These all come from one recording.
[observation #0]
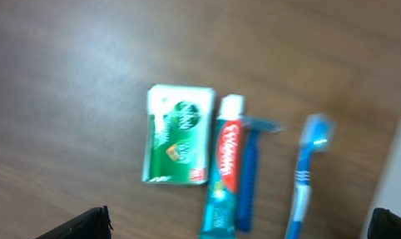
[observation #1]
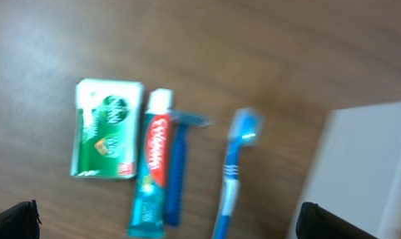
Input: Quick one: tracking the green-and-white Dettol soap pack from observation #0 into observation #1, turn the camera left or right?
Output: Left
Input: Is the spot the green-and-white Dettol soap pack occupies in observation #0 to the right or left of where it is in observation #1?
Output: Right
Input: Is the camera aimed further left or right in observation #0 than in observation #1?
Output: Left
